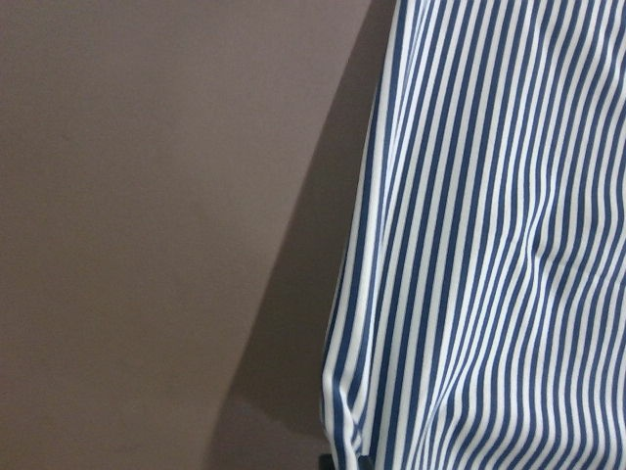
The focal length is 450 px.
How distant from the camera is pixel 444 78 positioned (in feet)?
0.677

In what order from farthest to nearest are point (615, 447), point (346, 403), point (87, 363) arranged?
point (615, 447) > point (87, 363) > point (346, 403)

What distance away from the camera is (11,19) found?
185mm

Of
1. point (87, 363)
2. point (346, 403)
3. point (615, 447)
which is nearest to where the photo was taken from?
point (346, 403)

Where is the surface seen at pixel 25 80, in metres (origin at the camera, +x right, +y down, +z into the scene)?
(-0.117, -0.064, 0.184)

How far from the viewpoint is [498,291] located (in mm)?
200

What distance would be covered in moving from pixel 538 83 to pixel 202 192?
0.162m

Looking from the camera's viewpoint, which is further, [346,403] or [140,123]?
[140,123]

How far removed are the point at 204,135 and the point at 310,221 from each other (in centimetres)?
5.8

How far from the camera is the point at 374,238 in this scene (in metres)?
0.182

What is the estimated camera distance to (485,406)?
0.638 feet

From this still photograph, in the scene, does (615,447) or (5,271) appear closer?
(5,271)

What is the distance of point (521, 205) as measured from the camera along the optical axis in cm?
20.5

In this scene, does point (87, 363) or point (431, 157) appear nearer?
point (87, 363)

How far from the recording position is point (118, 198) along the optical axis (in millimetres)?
186

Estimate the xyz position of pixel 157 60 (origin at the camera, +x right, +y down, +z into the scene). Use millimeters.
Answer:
(-66, -75, 192)

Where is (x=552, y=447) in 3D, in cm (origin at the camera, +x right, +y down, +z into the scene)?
(10.4, 9.2, 19.8)

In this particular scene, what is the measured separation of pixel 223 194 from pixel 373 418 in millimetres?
111

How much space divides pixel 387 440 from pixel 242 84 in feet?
0.525

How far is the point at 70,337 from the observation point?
181mm

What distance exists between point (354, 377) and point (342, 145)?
0.098 meters

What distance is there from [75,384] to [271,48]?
6.33 inches

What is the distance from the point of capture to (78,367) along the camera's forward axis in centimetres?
18.0
